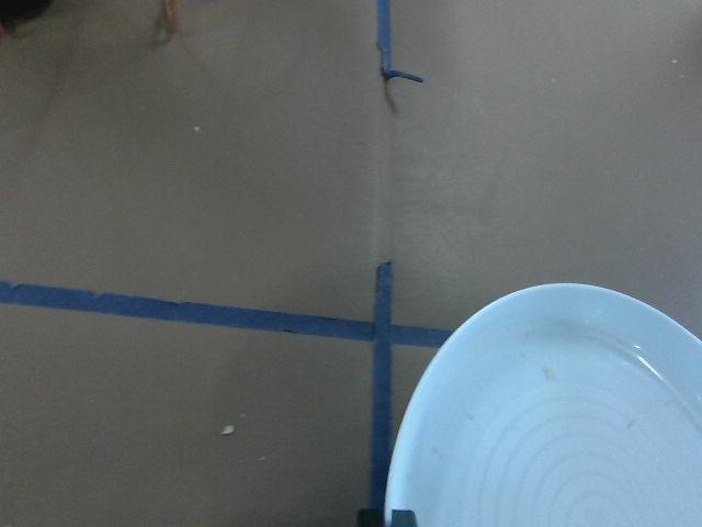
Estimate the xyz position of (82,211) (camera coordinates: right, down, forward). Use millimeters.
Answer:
(-127, -26, 241)

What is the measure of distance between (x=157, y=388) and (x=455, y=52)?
29.6 centimetres

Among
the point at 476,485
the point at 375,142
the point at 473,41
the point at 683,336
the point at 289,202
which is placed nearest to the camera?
the point at 476,485

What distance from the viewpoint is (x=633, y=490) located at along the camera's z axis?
206mm

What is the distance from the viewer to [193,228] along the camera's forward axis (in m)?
0.251

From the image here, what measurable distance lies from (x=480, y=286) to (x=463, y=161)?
0.277 ft

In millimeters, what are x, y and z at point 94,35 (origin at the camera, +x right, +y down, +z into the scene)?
(-145, -130, 286)

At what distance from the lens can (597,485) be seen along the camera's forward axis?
0.665ft

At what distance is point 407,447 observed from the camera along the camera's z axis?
0.581ft

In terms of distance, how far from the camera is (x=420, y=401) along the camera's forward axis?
0.183 metres

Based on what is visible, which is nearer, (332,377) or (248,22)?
(332,377)

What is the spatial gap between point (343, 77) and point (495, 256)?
0.146 m

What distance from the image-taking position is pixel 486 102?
0.349 meters

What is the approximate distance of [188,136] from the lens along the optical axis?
27.4 centimetres

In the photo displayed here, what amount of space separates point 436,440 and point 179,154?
0.626ft

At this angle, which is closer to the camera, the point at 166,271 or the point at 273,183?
the point at 166,271

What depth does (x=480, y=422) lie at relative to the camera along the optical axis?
19.5 centimetres

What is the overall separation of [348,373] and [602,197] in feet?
0.716

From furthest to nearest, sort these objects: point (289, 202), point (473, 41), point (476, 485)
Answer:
point (473, 41)
point (289, 202)
point (476, 485)

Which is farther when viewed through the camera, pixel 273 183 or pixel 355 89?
pixel 355 89

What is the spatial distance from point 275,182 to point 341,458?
14.4 centimetres

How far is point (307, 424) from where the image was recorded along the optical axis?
0.732 feet

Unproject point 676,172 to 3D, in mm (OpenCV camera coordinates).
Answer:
(237, -68, 371)
